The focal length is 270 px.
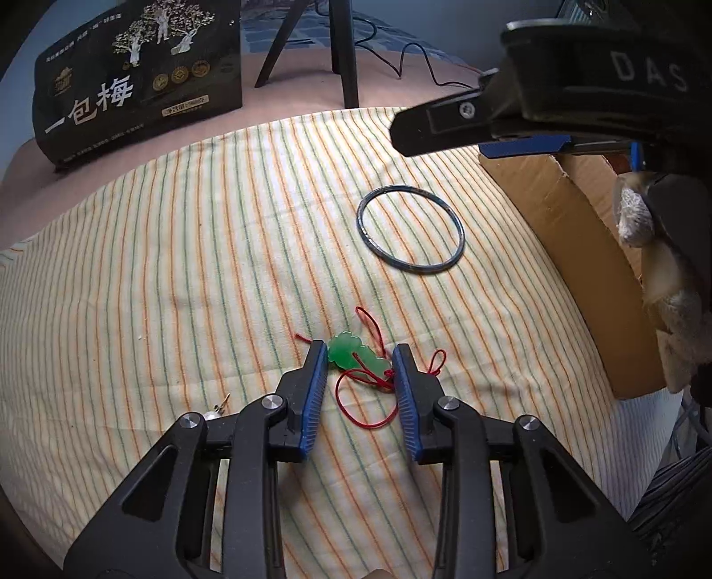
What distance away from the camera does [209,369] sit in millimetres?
106

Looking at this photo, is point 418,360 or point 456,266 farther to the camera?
point 456,266

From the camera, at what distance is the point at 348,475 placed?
3.76 inches

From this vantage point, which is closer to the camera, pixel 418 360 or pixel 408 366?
pixel 408 366

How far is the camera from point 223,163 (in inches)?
6.49

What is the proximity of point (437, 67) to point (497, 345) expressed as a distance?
50.1 centimetres

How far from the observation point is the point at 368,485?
94mm

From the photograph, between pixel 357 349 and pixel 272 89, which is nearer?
pixel 357 349

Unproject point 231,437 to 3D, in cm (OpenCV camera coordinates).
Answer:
(-3.7, 4.7, 6.6)

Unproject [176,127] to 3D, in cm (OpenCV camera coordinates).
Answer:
(-16.8, -14.4, 18.6)

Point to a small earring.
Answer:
(218, 411)

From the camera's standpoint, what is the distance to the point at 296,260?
0.456 ft

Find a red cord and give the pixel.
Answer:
(365, 403)

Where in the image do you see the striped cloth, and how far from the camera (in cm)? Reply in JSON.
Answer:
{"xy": [178, 267], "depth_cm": 12.5}

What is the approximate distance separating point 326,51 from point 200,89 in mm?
277

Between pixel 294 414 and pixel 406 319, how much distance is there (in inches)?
3.03

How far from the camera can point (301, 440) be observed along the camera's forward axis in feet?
0.222

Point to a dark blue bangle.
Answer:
(410, 228)

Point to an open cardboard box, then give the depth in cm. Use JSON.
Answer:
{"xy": [574, 250], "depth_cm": 14.9}

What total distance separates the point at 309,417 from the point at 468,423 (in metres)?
0.048

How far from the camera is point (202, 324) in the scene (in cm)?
11.5

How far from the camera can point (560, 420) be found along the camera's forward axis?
11.9 cm

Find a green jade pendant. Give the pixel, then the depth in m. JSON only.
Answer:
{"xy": [354, 353], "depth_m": 0.120}
